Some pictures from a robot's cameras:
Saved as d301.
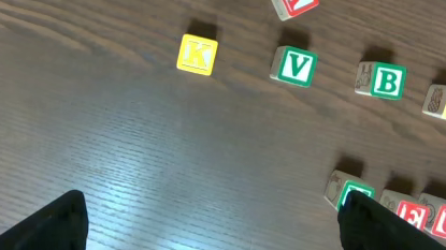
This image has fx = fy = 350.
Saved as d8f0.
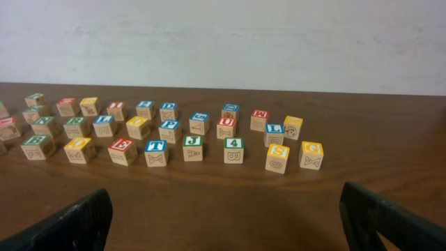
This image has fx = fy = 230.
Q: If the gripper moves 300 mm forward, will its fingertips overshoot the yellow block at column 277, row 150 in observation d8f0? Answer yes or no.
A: yes
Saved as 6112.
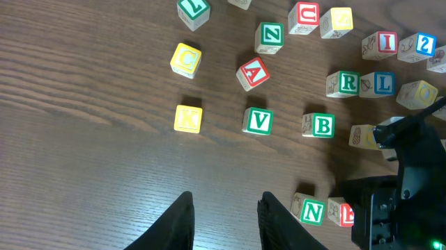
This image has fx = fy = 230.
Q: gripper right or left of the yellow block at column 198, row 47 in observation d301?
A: right
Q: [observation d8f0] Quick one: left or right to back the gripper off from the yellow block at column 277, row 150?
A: left
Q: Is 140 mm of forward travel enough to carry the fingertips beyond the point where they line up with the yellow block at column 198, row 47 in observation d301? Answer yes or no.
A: no
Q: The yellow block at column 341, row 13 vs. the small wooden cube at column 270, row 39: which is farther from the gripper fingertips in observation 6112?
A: the yellow block
